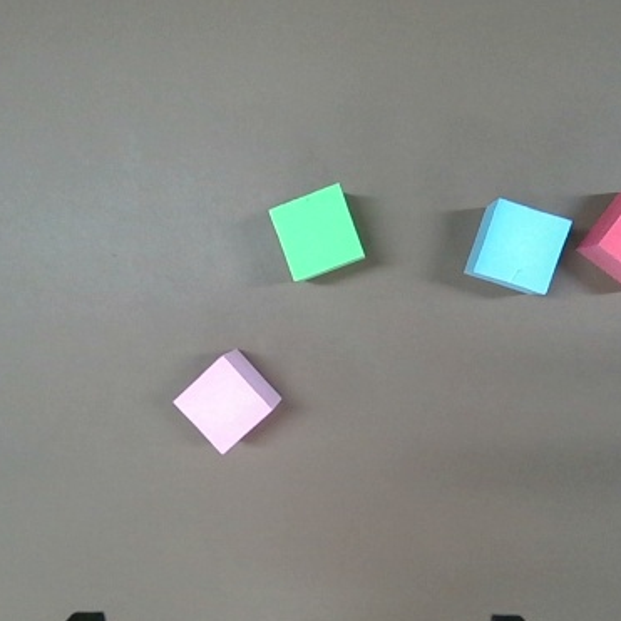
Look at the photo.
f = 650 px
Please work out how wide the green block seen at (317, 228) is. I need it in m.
0.06 metres
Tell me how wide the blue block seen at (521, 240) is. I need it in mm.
65 millimetres
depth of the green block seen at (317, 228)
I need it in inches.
20 inches
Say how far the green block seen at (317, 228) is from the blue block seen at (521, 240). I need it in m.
0.16 metres
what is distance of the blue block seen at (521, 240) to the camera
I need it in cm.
51 centimetres
